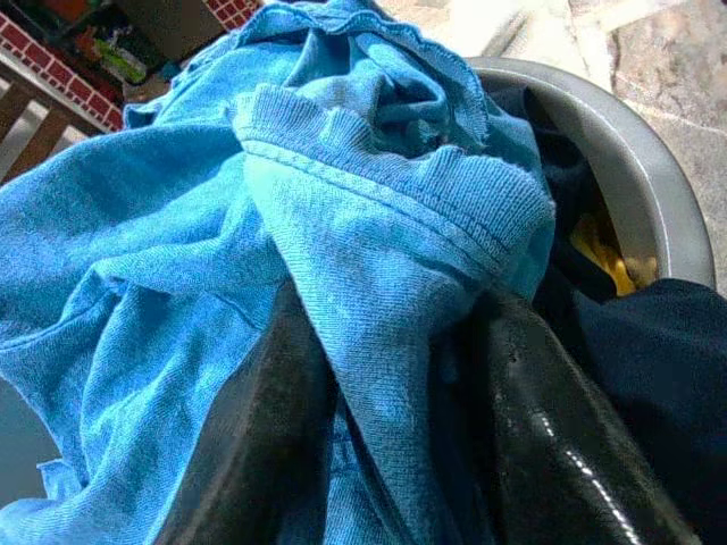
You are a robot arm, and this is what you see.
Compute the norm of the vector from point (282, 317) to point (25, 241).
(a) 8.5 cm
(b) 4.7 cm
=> a
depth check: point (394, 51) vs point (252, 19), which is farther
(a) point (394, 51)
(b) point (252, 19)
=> b
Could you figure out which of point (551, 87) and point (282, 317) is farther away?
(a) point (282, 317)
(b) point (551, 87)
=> b
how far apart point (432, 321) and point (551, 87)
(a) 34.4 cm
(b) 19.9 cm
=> b
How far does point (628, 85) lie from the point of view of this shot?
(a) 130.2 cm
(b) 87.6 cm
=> b
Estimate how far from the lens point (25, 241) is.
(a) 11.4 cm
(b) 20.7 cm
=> a
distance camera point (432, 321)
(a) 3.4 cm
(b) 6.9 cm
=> b
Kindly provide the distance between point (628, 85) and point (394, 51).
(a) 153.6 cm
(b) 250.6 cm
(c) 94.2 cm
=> c
